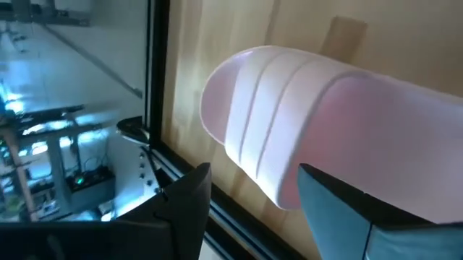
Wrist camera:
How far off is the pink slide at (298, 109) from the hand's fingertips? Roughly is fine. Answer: That's about 0.04 m.
